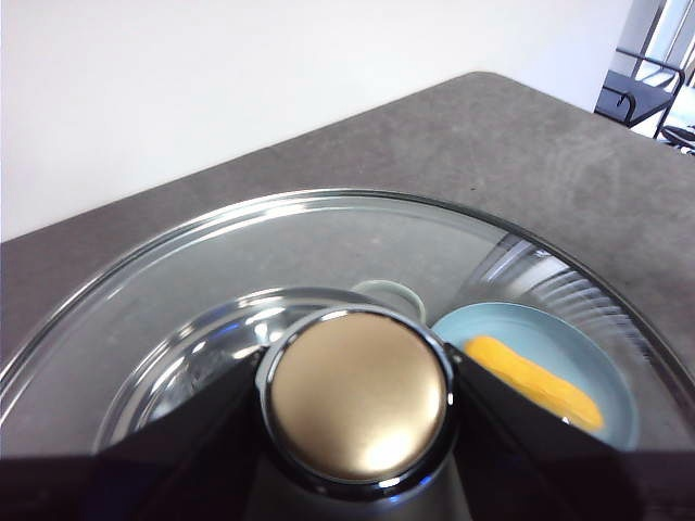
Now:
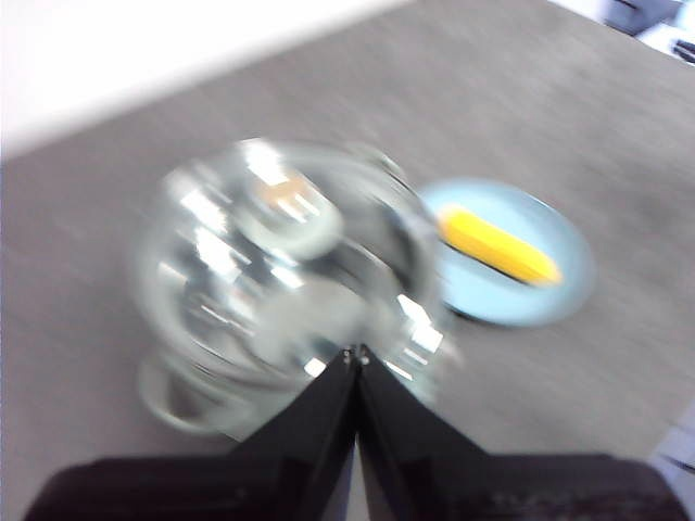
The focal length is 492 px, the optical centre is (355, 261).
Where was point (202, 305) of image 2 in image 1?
hidden
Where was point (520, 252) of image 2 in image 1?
[560, 396]
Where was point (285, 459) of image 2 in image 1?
on the gripper
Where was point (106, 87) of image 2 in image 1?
[87, 185]
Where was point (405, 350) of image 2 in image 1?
out of view
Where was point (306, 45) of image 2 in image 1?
[306, 140]
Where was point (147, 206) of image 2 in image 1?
[117, 326]
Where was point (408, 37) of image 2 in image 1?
[413, 133]
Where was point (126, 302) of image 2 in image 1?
hidden
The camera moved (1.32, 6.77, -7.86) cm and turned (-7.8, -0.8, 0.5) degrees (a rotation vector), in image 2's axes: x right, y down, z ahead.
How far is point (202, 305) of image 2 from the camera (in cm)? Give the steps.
Match in image 1: hidden, so can't triangulate
Depth by eye ≈ 39.6 cm
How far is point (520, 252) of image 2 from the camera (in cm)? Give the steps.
Match in image 1: (560, 396)
Lens distortion: small
Without the rotation = (560, 396) rotated by (7.8, 0.8, -0.5) degrees = (563, 325)
Shift in y = 325 − 252 = 73 px
Pixels from centre = 325 − 261 = 64 px
Depth = (focal length × move down − pixels from centre × move ahead) ÷ shift = (492 × 6.77 − 64 × (-7.86)) ÷ 73 = (3330.84 − (-503.04)) ÷ 73 = 3833.88 ÷ 73 = 52.5 cm
